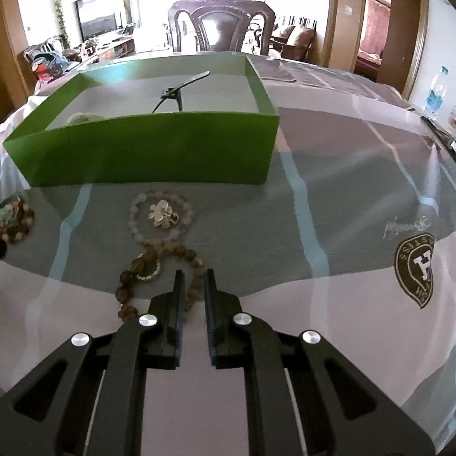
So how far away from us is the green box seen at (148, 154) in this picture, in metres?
0.180 metres

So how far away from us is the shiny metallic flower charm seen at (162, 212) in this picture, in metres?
0.174 metres

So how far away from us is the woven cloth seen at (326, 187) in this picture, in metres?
0.197 metres

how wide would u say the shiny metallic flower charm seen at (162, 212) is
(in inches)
0.8 inches

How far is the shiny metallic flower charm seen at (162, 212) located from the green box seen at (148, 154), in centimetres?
5.2 centimetres

